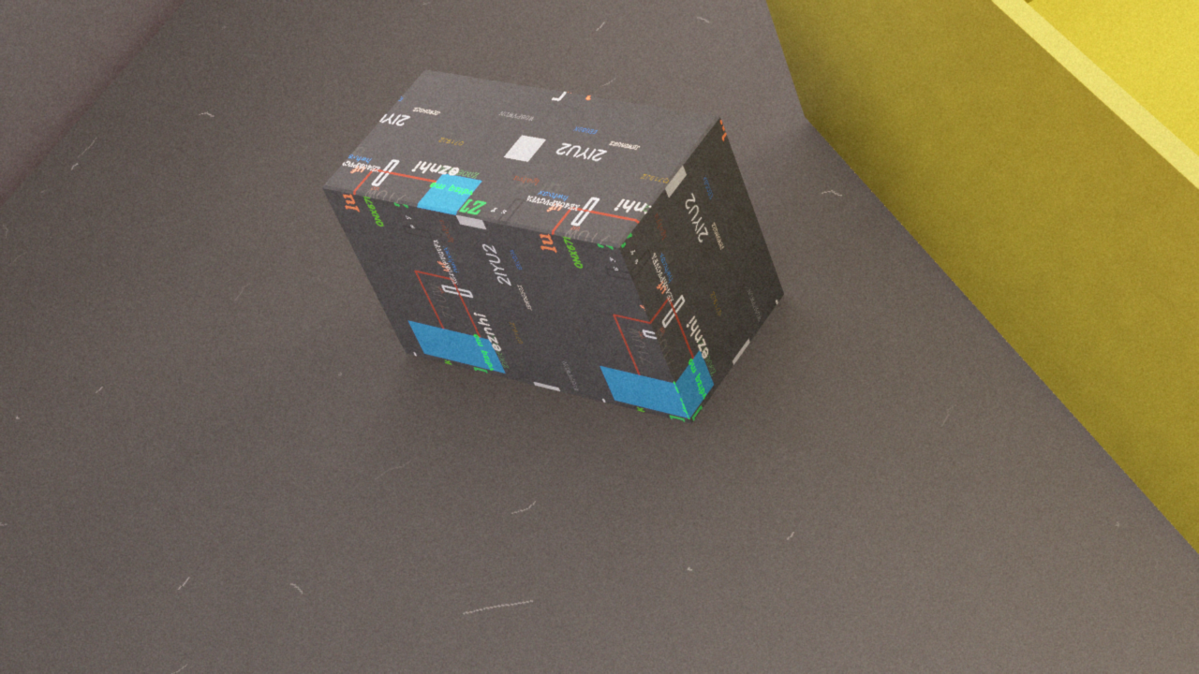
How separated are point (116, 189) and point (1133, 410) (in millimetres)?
469

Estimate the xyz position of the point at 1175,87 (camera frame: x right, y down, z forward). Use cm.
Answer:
(19.2, -8.3, 85.4)

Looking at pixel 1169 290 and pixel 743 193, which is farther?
pixel 743 193

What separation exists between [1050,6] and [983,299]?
0.16 meters

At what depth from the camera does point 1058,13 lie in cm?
90.2

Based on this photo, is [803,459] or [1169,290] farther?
[803,459]

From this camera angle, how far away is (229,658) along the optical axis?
31.76 inches

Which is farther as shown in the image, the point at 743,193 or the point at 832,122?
the point at 832,122

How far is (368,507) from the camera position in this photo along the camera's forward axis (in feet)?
2.75

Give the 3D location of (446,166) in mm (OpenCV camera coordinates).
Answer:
(-49, -55, 822)

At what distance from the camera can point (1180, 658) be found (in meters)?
0.69

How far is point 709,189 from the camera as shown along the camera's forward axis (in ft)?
2.62

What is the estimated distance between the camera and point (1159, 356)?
656 millimetres

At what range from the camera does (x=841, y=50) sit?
0.81 meters

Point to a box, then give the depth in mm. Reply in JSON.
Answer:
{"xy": [559, 240], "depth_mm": 781}

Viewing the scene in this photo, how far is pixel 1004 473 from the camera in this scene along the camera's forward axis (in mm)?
761

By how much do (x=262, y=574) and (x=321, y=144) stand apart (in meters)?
0.23

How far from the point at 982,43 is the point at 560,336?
0.680ft
